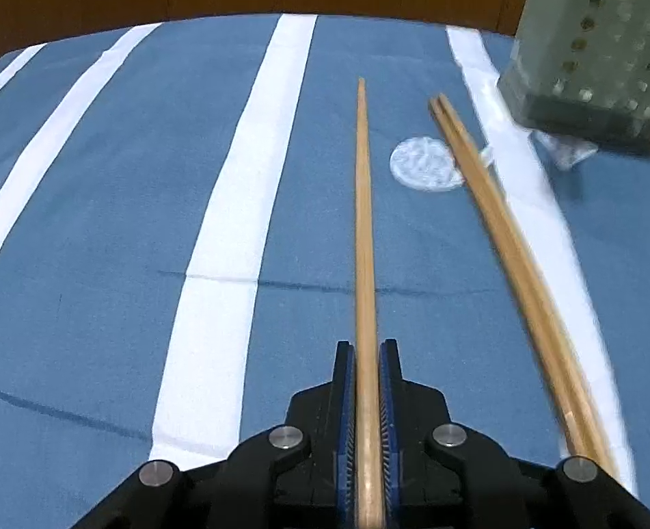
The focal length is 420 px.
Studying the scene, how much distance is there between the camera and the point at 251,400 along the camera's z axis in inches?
5.11

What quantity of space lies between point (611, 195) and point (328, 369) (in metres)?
0.181

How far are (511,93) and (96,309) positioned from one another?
0.256m

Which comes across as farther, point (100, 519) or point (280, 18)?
point (280, 18)

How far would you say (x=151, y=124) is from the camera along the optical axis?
0.213m

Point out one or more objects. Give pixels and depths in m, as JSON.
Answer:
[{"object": "single wooden chopstick", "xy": [364, 241], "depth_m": 0.160}, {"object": "pale green perforated utensil holder", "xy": [629, 30], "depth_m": 0.158}, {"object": "small white round mat", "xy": [427, 163], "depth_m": 0.199}]

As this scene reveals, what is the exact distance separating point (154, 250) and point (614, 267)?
204mm

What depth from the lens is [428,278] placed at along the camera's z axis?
0.521 feet

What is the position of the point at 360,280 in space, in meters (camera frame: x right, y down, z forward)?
(0.013, 0.006, 0.149)

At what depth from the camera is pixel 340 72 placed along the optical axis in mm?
248

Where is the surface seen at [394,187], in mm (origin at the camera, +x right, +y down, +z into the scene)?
(31, -35, 188)

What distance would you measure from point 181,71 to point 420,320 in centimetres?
21.9

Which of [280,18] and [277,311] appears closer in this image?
[277,311]

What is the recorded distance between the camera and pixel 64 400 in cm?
12.5

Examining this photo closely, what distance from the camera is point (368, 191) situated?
180 millimetres

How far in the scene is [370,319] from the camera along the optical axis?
138mm

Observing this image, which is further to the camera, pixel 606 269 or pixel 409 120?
pixel 409 120

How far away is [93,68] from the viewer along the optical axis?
0.258 metres
